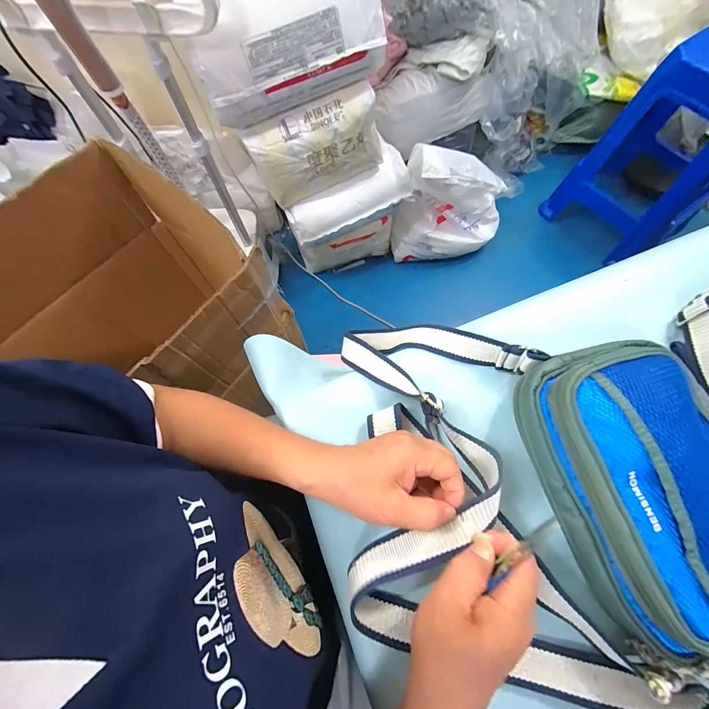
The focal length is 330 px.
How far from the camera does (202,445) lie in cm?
28.6

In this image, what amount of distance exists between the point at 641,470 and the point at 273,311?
526 millimetres

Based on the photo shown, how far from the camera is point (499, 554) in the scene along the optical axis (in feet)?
0.72

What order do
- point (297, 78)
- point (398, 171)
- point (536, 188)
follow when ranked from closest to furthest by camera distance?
point (297, 78) → point (398, 171) → point (536, 188)

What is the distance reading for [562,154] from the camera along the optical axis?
4.547 ft

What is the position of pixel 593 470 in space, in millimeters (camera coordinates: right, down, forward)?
(176, 85, 245)

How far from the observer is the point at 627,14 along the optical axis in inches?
43.99

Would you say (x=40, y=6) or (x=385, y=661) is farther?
(x=40, y=6)

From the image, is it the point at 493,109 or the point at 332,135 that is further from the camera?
the point at 493,109

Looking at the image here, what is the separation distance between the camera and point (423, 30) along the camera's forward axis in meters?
0.91

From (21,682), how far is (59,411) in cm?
13.6

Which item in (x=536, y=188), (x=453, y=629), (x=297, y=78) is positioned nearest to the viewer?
(x=453, y=629)

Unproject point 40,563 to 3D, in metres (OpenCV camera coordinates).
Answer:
(-0.144, 0.096, 0.153)

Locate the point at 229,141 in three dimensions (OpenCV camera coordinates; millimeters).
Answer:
(-403, -687, 1077)

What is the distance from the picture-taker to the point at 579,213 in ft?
4.01

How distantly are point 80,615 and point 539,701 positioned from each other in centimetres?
31.2

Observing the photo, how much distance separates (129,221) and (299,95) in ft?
1.46

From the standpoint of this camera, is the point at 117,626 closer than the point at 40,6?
Yes

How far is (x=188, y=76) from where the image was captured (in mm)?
789

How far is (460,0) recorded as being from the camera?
864mm

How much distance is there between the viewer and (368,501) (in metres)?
0.24

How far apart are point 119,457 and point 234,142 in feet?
3.88

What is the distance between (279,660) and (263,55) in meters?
0.89
